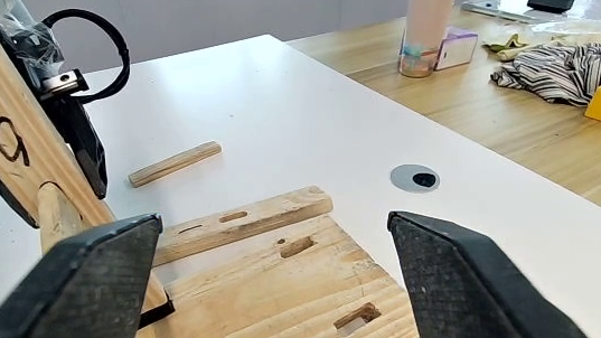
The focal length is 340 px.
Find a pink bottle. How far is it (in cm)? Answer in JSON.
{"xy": [431, 16], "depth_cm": 59.8}
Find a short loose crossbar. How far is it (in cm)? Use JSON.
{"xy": [174, 165], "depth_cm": 47.7}
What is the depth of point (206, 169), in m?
0.473
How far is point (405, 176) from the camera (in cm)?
42.8
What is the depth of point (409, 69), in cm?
67.3
